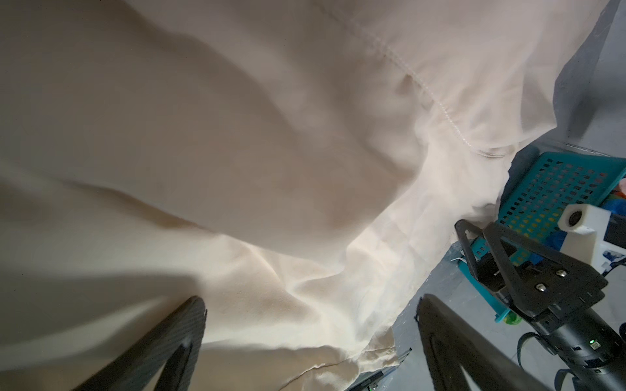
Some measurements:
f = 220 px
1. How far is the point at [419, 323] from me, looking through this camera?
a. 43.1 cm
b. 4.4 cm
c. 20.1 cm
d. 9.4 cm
d
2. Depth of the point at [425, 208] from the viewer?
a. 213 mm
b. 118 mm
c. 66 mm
a
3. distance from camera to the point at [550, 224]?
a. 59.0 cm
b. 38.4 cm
b
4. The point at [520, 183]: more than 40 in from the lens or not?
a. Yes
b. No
b
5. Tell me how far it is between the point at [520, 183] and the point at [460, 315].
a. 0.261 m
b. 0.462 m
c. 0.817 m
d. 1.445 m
b
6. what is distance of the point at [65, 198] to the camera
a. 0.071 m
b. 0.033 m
a
